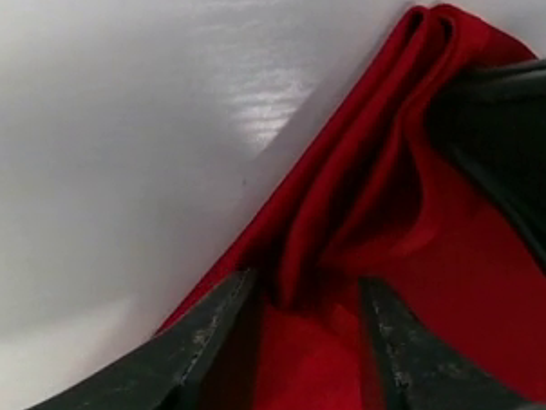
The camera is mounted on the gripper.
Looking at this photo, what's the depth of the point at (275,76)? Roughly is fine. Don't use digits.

fifteen centimetres

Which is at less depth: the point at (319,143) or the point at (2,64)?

the point at (2,64)

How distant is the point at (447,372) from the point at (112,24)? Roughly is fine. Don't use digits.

nine centimetres

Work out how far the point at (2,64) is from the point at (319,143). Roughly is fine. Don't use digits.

six centimetres

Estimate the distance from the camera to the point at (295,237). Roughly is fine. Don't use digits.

sixteen centimetres

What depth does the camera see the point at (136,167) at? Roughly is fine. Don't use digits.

fifteen centimetres

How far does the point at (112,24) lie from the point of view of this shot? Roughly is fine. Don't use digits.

fourteen centimetres

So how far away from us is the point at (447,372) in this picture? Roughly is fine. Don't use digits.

nine centimetres

